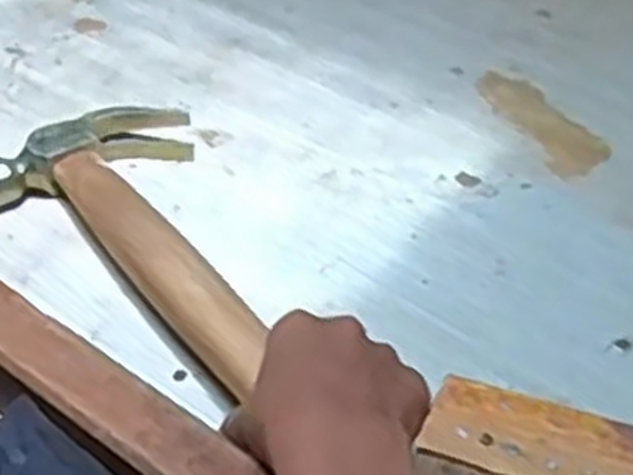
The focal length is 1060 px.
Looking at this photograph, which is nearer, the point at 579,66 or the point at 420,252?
the point at 420,252

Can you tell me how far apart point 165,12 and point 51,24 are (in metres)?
0.084

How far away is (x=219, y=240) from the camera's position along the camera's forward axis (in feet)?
1.914

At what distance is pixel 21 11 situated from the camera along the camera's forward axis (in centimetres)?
77.1

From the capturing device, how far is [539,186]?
62.6cm

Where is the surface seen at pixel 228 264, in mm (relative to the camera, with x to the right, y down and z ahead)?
(-47, 14, 563)

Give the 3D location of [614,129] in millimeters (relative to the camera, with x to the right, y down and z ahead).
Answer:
(180, -65, 666)

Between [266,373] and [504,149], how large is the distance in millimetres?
292

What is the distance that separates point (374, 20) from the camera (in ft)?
2.487

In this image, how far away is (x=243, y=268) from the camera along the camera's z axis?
1.840 feet

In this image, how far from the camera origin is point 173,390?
502 millimetres

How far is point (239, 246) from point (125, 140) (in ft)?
0.357

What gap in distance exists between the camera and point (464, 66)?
28.26 inches

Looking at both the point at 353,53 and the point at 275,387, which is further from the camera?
the point at 353,53

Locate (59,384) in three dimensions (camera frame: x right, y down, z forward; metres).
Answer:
(-0.108, 0.062, 0.436)

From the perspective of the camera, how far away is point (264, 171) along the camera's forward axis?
628 mm

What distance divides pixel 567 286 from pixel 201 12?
36.3 centimetres

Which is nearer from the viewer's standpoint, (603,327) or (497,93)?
(603,327)

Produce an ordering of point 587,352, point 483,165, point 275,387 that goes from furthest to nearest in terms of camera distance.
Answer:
1. point 483,165
2. point 587,352
3. point 275,387

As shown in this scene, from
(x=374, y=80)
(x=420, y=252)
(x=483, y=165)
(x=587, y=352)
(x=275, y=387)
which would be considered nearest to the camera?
(x=275, y=387)

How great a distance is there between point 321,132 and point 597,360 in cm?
22.9

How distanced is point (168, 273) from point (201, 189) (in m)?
0.118

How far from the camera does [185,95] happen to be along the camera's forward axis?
694 millimetres
